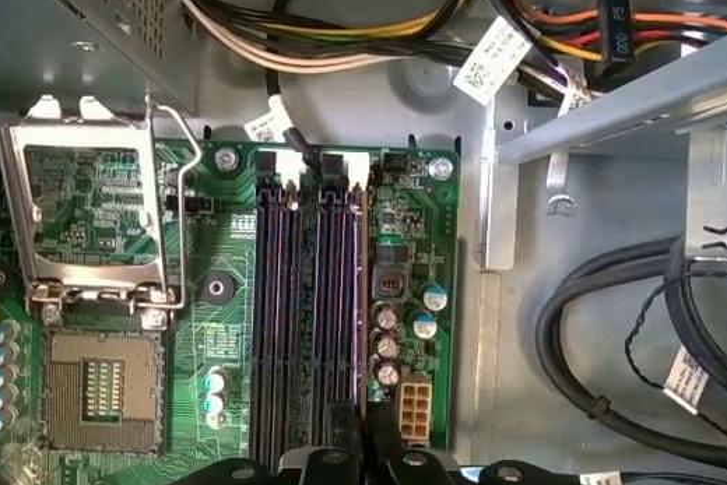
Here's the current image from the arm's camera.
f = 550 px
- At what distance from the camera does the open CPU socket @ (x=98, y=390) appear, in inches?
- 7.4 inches
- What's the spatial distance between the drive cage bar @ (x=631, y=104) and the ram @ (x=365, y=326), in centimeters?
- 9.9 centimeters
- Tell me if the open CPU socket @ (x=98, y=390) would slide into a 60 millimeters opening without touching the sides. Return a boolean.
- true
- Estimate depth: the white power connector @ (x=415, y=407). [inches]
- 7.0 inches
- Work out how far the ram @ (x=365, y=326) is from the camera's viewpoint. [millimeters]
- 175 millimeters
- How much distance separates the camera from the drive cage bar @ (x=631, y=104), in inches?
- 4.1 inches
